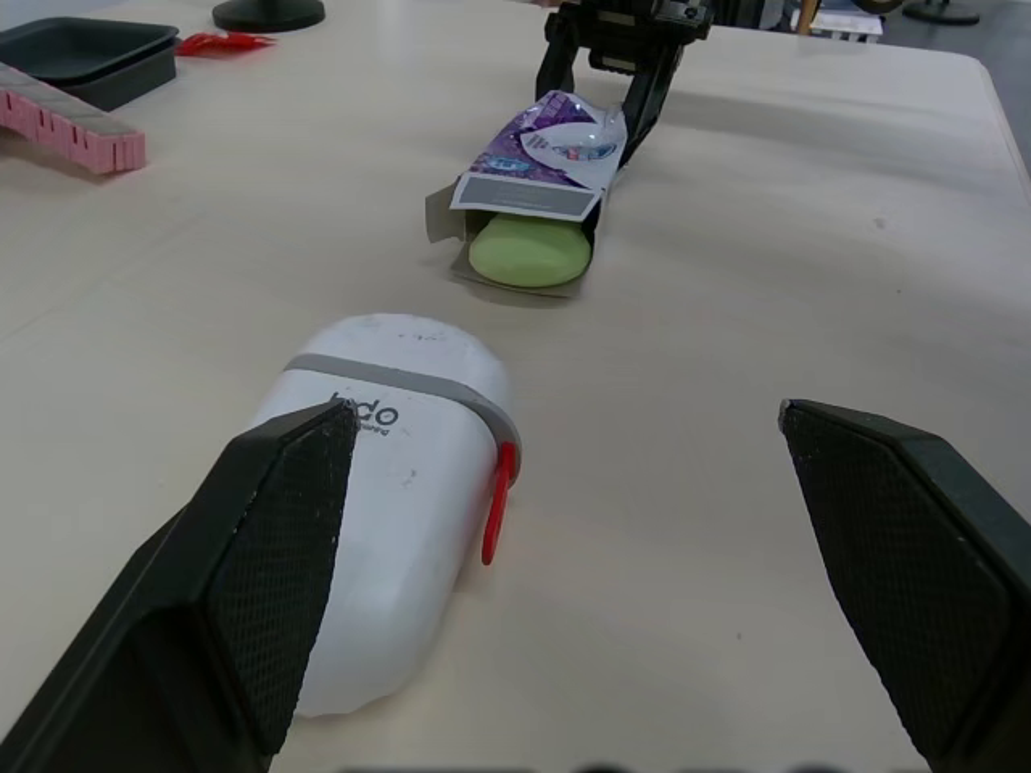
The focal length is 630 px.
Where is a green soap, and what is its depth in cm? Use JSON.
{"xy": [529, 255], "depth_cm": 26.9}
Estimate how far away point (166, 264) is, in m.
0.288
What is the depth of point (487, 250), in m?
0.273
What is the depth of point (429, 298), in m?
0.274
